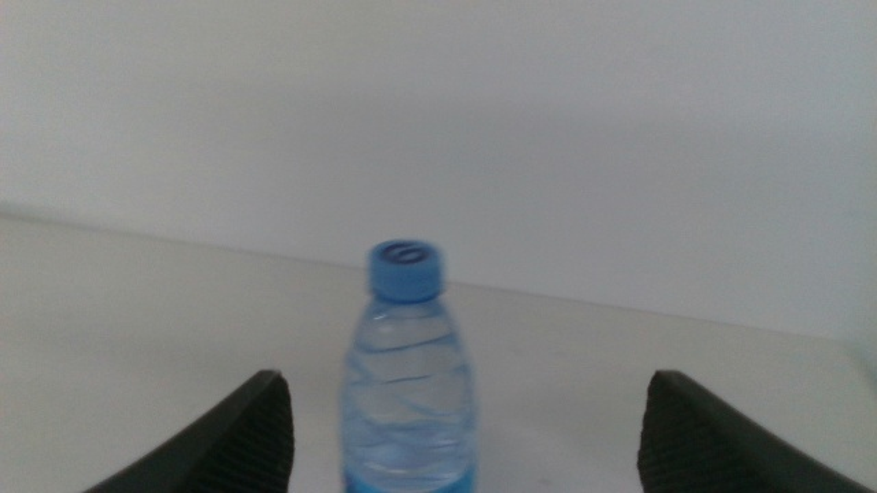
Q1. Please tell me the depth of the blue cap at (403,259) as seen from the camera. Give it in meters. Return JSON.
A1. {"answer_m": 0.234}

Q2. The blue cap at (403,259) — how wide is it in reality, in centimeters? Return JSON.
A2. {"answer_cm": 2.7}

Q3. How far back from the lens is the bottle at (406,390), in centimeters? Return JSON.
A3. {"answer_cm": 24.4}

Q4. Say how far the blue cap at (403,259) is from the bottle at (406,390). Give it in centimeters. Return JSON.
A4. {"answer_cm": 5.3}

